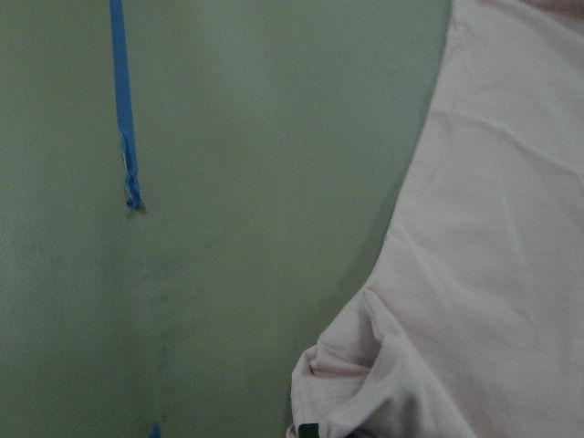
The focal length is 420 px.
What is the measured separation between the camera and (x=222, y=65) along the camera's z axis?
10.93 inches

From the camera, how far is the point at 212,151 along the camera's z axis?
0.825 feet

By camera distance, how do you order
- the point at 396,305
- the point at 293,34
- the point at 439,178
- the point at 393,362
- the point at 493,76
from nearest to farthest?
the point at 393,362
the point at 396,305
the point at 439,178
the point at 493,76
the point at 293,34

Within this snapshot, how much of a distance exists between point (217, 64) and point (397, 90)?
11.7 cm

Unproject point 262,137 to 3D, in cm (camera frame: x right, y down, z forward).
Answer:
(-1.8, -5.0, 25.2)

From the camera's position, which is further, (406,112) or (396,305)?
(406,112)

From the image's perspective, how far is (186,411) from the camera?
7.66 inches

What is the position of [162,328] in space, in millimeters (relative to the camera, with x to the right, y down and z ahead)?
(-64, 53, 211)

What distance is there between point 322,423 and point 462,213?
0.124m

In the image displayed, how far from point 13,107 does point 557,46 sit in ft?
1.143

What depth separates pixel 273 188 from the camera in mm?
237

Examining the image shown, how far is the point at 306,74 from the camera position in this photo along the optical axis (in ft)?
0.879

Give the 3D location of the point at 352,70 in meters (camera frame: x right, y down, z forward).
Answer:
(0.038, -0.094, 0.266)

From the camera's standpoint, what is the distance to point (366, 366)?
0.192m

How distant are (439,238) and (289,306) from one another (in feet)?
0.271

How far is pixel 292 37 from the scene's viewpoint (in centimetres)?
28.2

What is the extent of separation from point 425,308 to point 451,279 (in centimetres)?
2.0

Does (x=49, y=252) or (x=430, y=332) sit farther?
(x=49, y=252)

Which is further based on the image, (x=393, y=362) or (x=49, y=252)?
(x=49, y=252)

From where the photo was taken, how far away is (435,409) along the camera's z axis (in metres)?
0.180

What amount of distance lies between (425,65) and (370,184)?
90 millimetres

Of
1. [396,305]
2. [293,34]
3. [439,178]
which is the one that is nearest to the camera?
[396,305]

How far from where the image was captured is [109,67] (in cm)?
28.7
